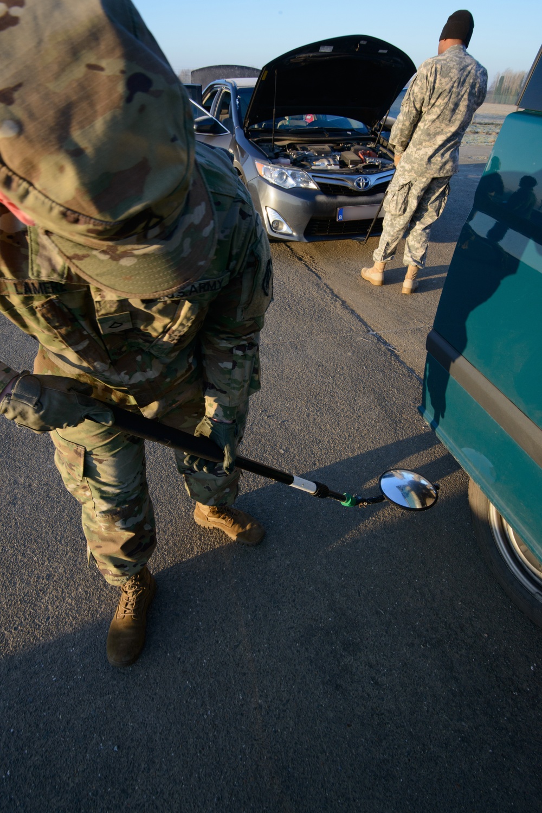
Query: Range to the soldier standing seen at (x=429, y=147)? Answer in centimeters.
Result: 299.2 centimeters.
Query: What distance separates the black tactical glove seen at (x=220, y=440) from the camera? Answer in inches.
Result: 58.8 inches.
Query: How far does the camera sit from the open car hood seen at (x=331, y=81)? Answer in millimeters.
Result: 3897 millimeters.
